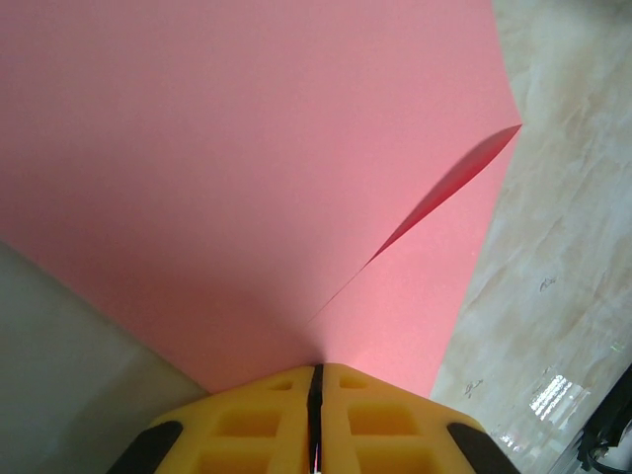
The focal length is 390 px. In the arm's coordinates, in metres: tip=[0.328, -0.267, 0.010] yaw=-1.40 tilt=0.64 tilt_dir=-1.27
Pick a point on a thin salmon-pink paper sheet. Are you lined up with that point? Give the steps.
Thin salmon-pink paper sheet: at (215, 160)
Going straight down, the gripper lands at: (312, 382)
Gap right in the image ~ -0.020 m
Gap up in the image ~ 0.055 m
Image right, in the arm's axes = (cos(yaw), sin(yaw)) = (cos(-1.40), sin(-1.40)) = (0.170, -0.985)
Image up, in the arm's axes = (-sin(yaw), cos(yaw)) = (0.985, 0.170)
Move = gap right * image right + gap up * image up = -0.020 * (0.170, -0.985) + 0.055 * (0.985, 0.170) = (0.051, 0.029) m
Target = tip + move = (0.328, -0.267) + (0.051, 0.029) = (0.379, -0.238) m
Distance to move = sqrt(0.051**2 + 0.029**2) = 0.059 m
Lined up (within 0.02 m)? 0.059 >= 0.02, so no
